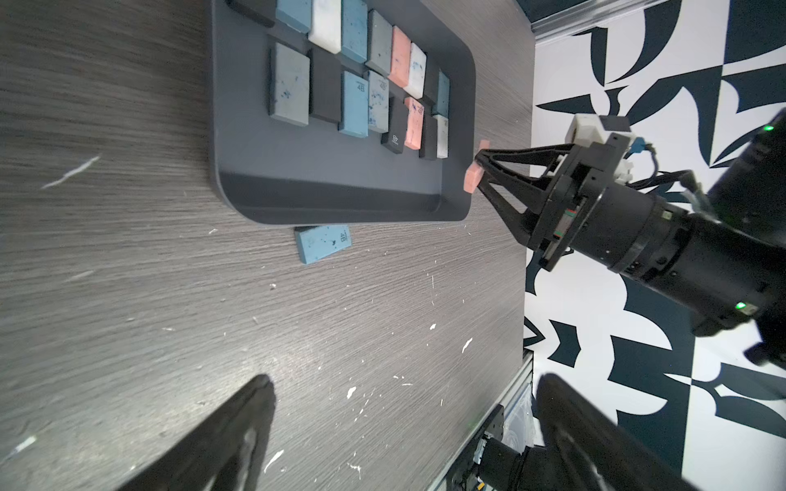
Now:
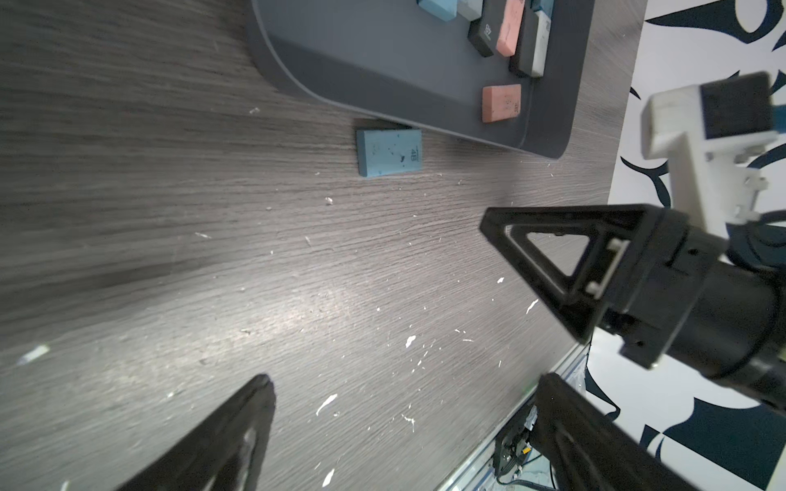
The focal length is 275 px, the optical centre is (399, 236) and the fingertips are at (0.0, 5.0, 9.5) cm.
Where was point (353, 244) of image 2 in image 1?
[294, 317]
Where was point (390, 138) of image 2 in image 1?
[322, 231]
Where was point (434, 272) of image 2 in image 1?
[369, 329]
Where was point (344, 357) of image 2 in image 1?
[289, 415]
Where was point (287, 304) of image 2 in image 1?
[237, 375]
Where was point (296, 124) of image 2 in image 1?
[245, 234]
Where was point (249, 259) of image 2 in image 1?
[205, 342]
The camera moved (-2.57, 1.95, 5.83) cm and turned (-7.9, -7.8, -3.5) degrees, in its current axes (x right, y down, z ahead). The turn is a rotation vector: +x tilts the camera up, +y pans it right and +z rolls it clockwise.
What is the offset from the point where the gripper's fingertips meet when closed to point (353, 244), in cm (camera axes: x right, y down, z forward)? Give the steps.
Match in image 1: (294, 317)
Lens distortion: small, but non-square pixels can throw off triangulation
Depth ~ 17.2 cm
Right of the camera = (x - centre x) * depth / focal length = (353 - 399) * 17.2 / 275 = -2.9 cm
Down from the camera = (y - centre y) * depth / focal length = (244 - 236) * 17.2 / 275 = 0.5 cm
From the fingertips = (right, down, depth) - fingertips = (-2.9, 0.5, 17.2) - (0.0, 5.0, 9.5) = (-2.9, -4.5, 7.7) cm
Between the fingers? no
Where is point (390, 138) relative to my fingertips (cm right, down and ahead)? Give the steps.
Match in image 1: (322, 231)
Lens distortion: small, but non-square pixels can throw off triangulation
Depth ~ 16.3 cm
Right of the camera ~ -0.5 cm
Down from the camera ~ -5.4 cm
From the fingertips = (right, down, depth) - fingertips = (-0.5, -5.4, 16.3) - (0.0, 5.0, 9.5) = (-0.5, -10.4, 6.8) cm
Between the fingers? no
